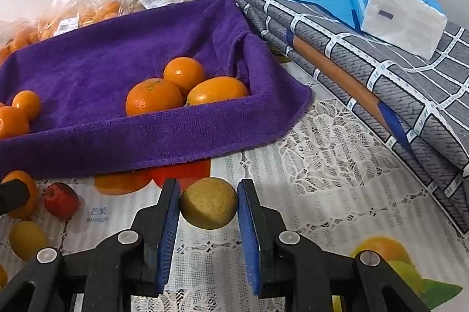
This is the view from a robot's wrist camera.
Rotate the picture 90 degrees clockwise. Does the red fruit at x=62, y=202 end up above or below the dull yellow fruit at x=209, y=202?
above
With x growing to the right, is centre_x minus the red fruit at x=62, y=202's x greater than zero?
yes
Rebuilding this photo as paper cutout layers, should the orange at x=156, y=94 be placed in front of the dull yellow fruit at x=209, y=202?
no
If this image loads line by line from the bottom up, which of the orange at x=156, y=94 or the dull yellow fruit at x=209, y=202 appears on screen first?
the dull yellow fruit
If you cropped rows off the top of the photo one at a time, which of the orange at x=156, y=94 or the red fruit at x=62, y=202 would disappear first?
the orange
